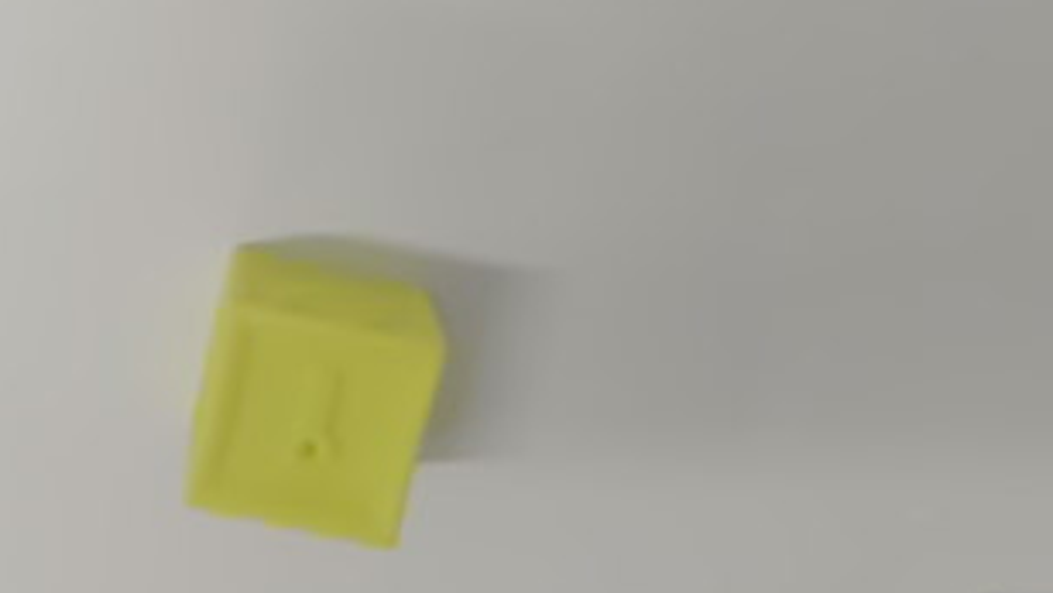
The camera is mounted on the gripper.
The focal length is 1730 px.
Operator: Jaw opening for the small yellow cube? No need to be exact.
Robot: 2 inches
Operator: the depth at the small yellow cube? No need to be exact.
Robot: 17 inches
